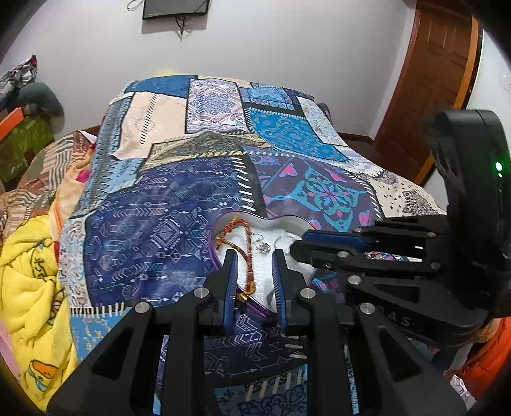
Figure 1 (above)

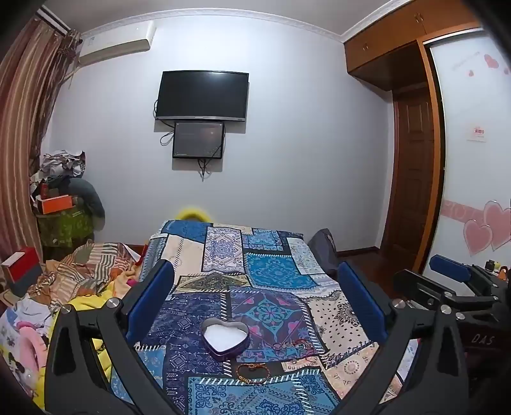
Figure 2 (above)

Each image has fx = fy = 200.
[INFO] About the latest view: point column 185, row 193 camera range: 60.7 in
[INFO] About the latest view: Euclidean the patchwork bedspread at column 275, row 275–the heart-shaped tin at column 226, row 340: 17.4 in
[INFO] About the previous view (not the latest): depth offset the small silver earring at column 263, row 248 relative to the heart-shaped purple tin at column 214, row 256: 1.0 in
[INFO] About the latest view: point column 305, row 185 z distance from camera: 68.6 in
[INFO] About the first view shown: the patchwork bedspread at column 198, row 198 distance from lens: 8.3 in
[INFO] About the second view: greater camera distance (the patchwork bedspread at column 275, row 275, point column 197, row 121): Point column 197, row 121
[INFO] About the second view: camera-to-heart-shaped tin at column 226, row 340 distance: 12.6 in
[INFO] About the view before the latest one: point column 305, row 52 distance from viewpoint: 43.4 in
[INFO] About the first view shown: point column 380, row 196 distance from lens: 11.2 in
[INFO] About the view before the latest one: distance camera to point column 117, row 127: 13.8 in
